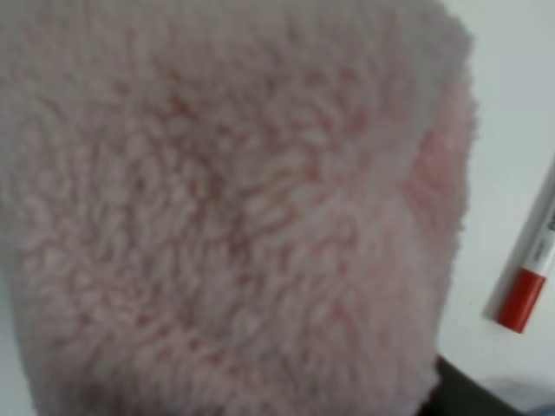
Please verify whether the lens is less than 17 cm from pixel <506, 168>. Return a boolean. False
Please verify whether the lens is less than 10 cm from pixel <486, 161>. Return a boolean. False
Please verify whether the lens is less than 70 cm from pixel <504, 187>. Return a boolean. True
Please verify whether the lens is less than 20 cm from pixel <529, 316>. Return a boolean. False
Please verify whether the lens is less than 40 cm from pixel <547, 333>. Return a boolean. True
